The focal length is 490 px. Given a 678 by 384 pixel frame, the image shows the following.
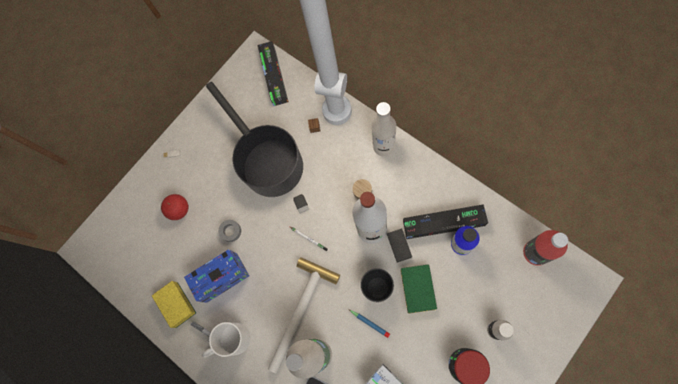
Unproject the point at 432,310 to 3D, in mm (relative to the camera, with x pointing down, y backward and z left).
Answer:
(281, -1173, -224)

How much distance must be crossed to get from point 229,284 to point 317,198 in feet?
1.027

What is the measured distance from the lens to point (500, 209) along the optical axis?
1.247 metres

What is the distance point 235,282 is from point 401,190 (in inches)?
19.16

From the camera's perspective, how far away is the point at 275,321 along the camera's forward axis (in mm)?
1224

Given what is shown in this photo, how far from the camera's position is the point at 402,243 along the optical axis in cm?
122.6

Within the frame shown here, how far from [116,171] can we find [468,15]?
1.877m

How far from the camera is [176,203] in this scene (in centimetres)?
126.8

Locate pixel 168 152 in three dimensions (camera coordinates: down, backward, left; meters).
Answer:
(-0.110, -1.370, 0.475)

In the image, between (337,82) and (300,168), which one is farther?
(300,168)

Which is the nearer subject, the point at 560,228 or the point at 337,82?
the point at 337,82

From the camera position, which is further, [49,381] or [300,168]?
[300,168]

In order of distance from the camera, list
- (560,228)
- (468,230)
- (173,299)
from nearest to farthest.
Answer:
(468,230), (173,299), (560,228)

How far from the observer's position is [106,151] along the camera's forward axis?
2.409m

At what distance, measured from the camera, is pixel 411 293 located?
1.187m

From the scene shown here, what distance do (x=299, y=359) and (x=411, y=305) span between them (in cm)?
37.1

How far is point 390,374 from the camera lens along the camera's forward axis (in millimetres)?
1091

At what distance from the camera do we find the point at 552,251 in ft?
3.505

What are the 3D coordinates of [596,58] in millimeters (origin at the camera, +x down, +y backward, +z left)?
(-626, -2299, -1205)

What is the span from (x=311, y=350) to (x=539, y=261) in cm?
56.6

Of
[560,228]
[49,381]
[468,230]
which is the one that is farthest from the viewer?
[560,228]

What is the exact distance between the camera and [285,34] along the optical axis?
249.4 centimetres

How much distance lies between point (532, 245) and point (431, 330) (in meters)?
0.310
